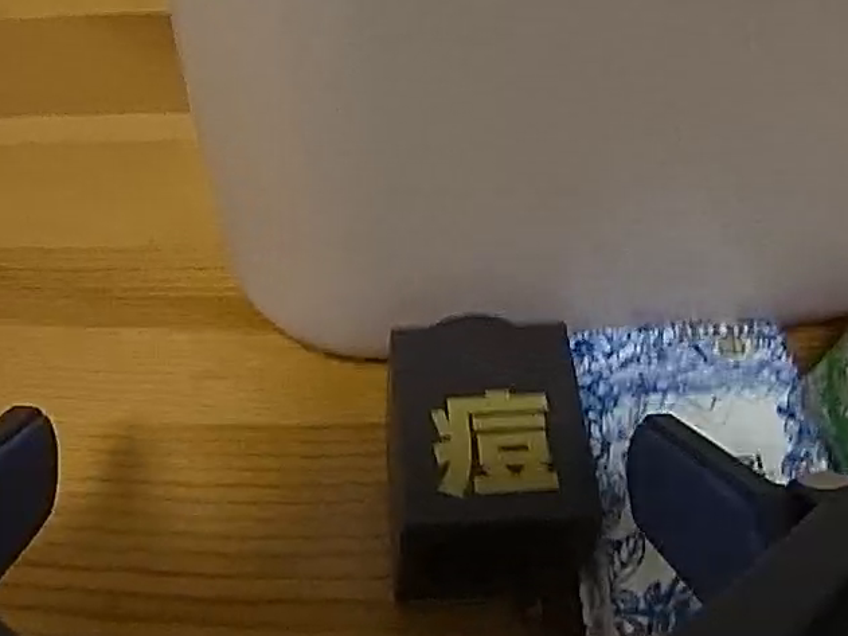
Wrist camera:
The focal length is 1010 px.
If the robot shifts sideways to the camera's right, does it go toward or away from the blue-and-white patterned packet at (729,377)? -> toward
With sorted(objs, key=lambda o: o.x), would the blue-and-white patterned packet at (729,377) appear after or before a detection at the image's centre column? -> after
